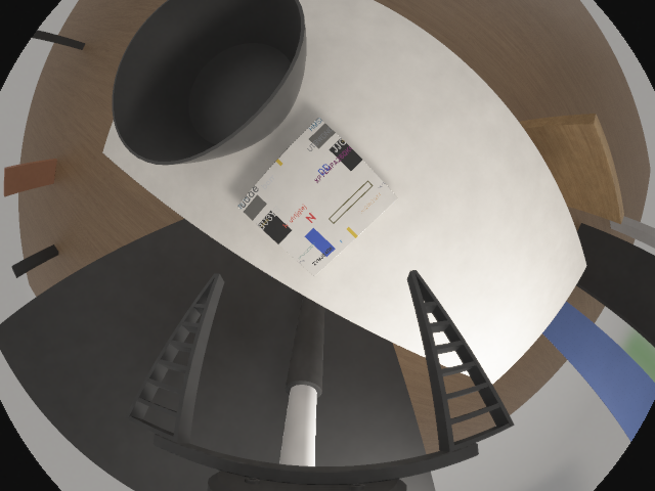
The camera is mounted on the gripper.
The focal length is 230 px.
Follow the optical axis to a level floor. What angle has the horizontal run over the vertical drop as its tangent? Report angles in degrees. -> 19°
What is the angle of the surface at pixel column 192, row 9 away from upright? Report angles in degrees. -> 5°
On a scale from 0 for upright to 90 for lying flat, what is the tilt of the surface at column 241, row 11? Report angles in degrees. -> 10°
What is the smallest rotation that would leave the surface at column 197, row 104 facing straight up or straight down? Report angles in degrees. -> 0°
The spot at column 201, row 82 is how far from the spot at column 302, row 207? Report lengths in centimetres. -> 28.9 cm
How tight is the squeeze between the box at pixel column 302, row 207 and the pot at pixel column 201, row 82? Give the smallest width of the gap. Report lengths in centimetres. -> 3.2 cm
